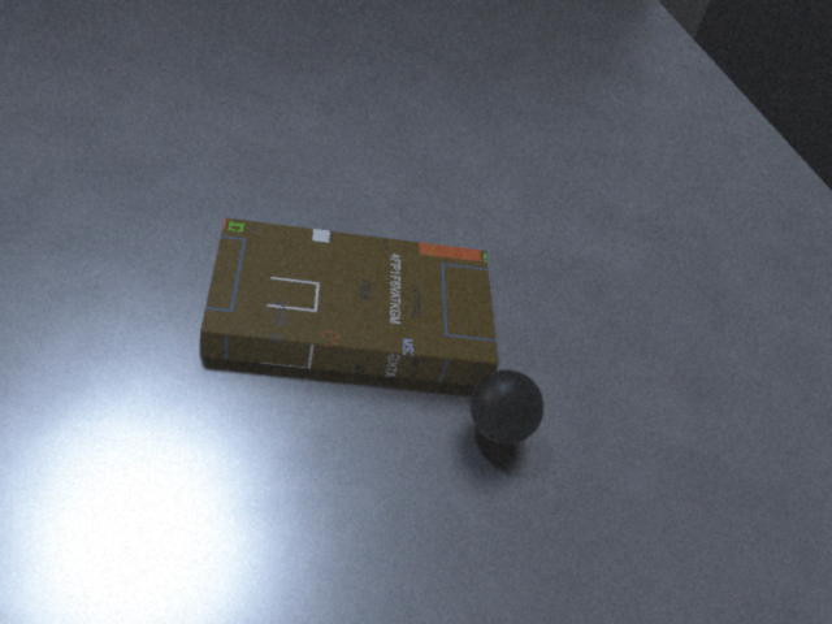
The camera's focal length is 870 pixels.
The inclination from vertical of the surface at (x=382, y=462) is 90 deg.
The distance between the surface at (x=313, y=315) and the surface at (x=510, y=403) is 15.0 cm.
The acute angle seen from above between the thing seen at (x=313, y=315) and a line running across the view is 1 deg.
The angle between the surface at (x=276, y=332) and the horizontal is 1 deg.
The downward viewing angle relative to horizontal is 44 deg.
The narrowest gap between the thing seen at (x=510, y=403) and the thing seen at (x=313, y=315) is 1.1 cm.
